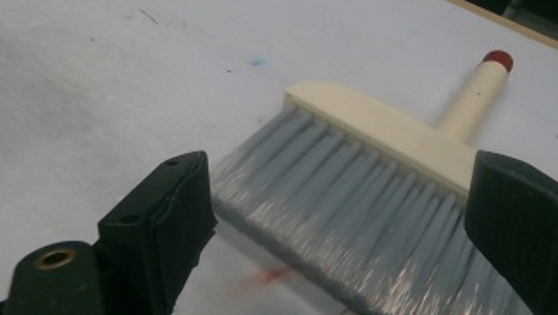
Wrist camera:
Q1. Checking: how far is point 73,252 from my camera right now (mm)? Use a full sentence.
A1. Relative to the camera, point 73,252 sits at a depth of 67 mm.

Q2. How distant is the bristles at 357,216 from point 169,200 (mm)? Use a full sentence.
A2. Going straight from point 169,200 to the bristles at 357,216 covers 91 mm.

Q3. In terms of depth, which comes first from the camera: point 112,16 or the bristles at 357,216? Use a full sentence.
A3. Between point 112,16 and the bristles at 357,216, the one more in the foreground is the bristles at 357,216.

Q4. how far away is point 86,195 from point 112,16
(in mm) Use a full sentence.
A4. The segment joining point 112,16 and point 86,195 has a length of 155 mm.

Q5. Which has the larger depth value, point 247,100 or point 169,200? Use a full sentence.
A5. Of the two, point 247,100 and point 169,200, the farther is point 247,100.

